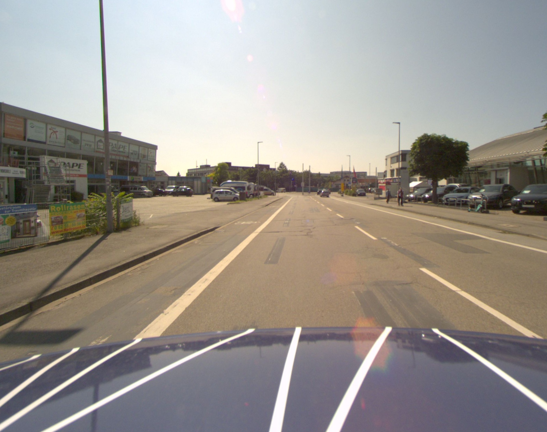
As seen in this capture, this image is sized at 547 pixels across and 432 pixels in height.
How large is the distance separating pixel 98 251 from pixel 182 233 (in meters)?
3.18

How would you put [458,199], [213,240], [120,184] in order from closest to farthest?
[213,240], [458,199], [120,184]

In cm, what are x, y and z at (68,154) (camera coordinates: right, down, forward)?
(-2997, -936, 4209)

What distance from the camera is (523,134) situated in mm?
27068

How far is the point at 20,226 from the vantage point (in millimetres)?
7123

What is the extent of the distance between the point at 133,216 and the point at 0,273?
6119mm

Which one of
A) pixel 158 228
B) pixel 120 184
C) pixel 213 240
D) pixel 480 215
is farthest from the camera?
pixel 120 184

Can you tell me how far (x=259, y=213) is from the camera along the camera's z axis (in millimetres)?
20993

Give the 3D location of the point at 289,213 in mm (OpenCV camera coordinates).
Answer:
(1262, -228, 19241)

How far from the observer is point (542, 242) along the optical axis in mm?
8181

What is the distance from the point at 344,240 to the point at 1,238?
870 cm

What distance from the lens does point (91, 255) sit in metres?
7.20

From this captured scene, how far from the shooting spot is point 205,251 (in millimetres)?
8103

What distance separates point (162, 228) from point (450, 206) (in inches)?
777

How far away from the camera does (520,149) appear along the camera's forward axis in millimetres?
21903

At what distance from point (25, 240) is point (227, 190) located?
99.6 feet

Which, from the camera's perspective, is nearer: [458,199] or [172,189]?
[458,199]

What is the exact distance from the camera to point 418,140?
21580 mm

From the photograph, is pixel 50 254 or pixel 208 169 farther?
pixel 208 169

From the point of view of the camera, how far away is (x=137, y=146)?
53.0 metres

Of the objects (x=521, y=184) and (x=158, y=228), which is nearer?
(x=158, y=228)

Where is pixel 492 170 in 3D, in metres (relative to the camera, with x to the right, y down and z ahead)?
(22.41, -4.64, 24.76)

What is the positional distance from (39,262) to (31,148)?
131ft
